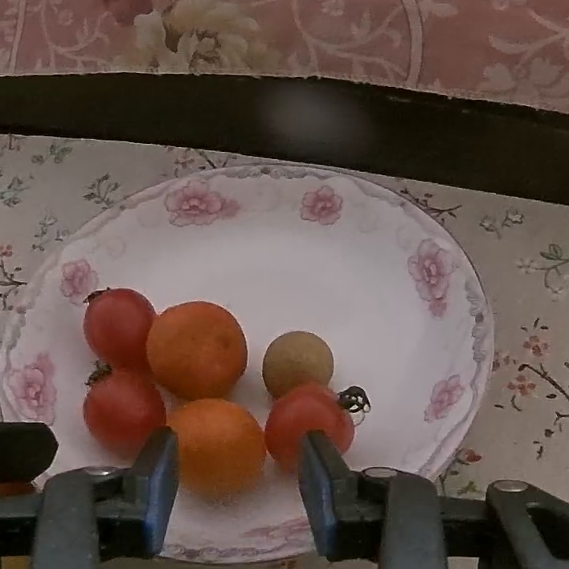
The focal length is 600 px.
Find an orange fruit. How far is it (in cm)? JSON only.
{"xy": [216, 444], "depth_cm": 18.2}
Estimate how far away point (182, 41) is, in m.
0.301
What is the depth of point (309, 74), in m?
0.284
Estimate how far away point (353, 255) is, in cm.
25.8
